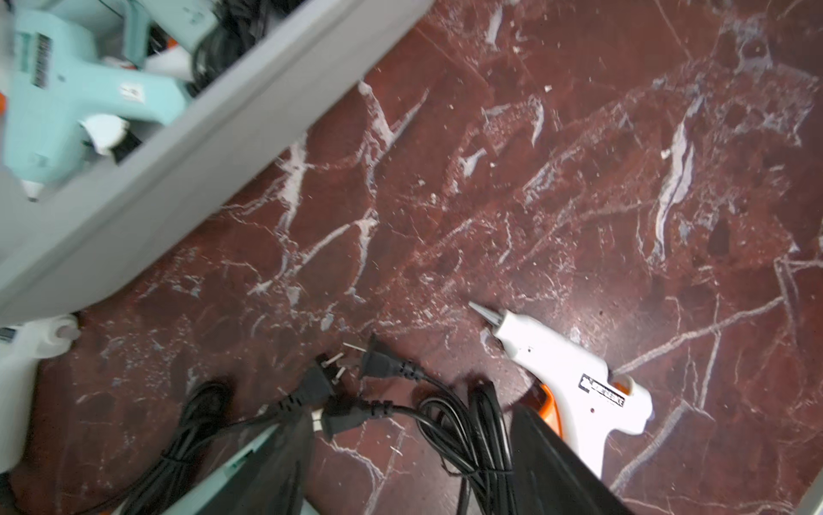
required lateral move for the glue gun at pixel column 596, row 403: right
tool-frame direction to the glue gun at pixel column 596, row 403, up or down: down
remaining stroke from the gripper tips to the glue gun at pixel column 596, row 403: 58 mm
